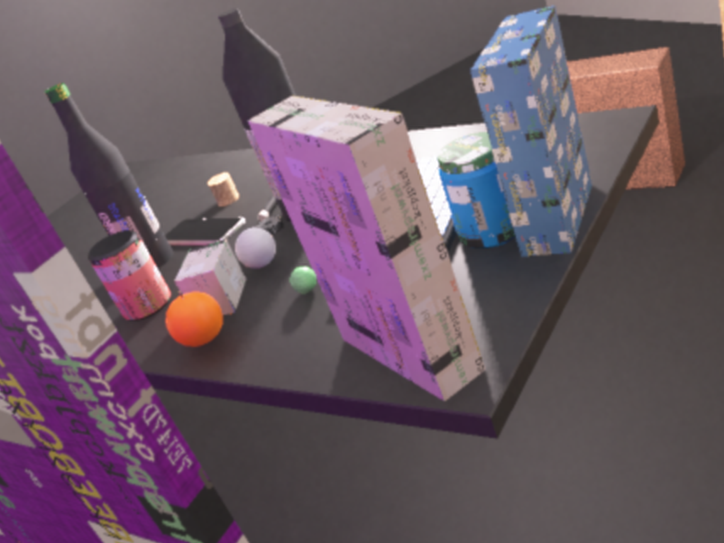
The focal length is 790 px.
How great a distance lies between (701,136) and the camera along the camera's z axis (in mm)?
2558

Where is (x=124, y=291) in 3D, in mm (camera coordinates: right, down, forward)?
(-326, 28, 1087)

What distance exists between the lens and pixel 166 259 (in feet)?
4.11

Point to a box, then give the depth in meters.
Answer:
(535,131), 0.825 meters

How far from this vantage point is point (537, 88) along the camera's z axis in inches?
31.99

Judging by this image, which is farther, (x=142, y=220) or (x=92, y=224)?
(x=92, y=224)

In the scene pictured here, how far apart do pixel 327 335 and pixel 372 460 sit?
3.143ft

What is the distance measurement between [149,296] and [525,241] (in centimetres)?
52.4

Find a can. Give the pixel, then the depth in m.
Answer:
(129, 274), 1.078 m

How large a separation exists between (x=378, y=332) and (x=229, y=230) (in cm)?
52.5

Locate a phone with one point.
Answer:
(203, 230)

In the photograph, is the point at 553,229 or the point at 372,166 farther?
the point at 553,229

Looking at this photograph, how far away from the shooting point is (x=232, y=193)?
1.37m

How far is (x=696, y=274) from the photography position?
6.500ft

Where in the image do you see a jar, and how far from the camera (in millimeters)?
(474, 191), 917 millimeters

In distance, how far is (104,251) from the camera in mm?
1075

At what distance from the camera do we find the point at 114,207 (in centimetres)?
118.6

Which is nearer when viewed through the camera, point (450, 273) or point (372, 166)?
point (372, 166)

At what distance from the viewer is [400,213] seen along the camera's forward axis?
0.67 meters

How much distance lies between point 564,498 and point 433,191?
763 mm

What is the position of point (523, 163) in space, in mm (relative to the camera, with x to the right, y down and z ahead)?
(172, -115, 851)
